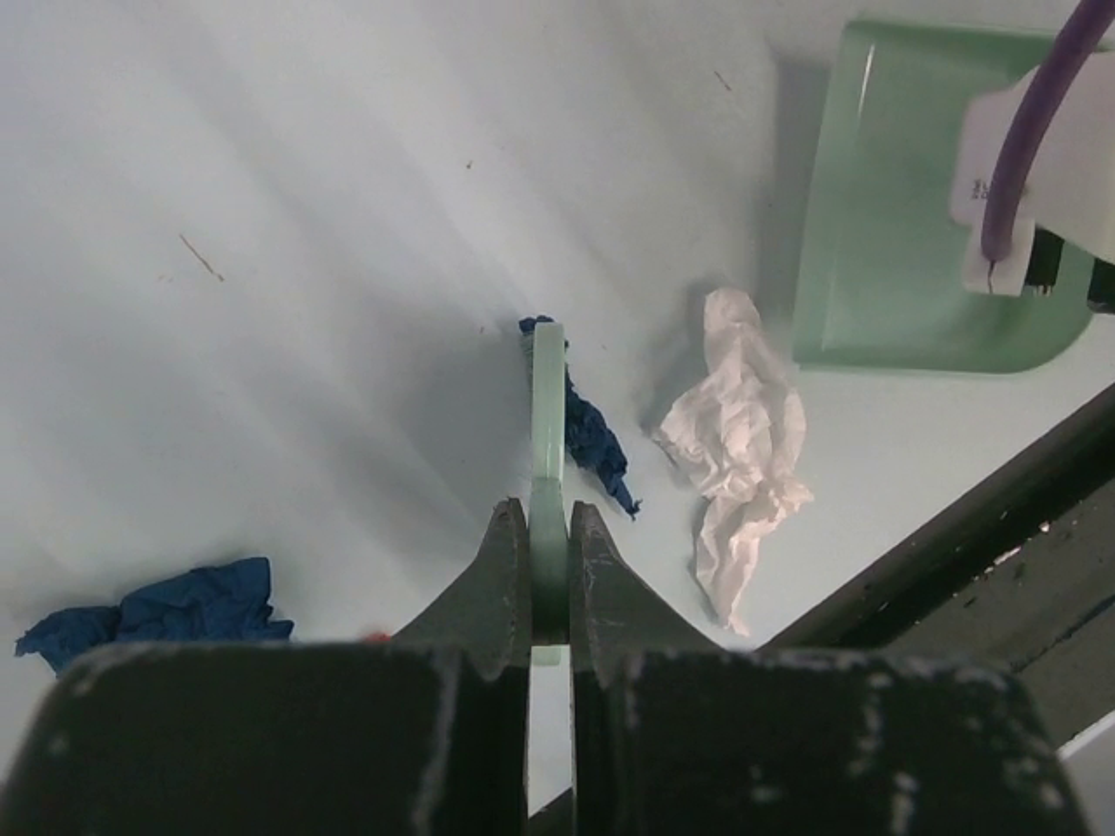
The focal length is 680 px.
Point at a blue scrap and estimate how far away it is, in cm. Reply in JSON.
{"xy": [215, 601], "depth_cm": 31.1}
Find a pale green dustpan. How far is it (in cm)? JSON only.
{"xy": [884, 303], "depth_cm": 31.4}
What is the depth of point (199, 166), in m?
0.283
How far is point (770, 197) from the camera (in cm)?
30.9
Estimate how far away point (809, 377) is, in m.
0.327
